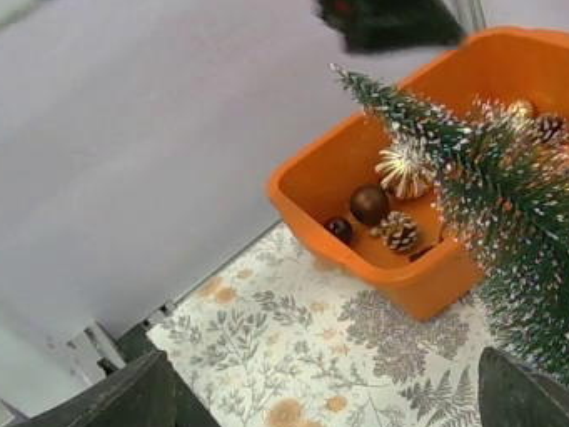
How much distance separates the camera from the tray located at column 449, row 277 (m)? 0.616
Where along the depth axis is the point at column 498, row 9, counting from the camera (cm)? 100.3
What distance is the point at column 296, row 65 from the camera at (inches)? 36.3
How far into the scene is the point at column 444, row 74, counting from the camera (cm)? 83.2
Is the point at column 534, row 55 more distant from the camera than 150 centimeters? No
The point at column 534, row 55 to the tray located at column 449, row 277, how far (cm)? 33.6
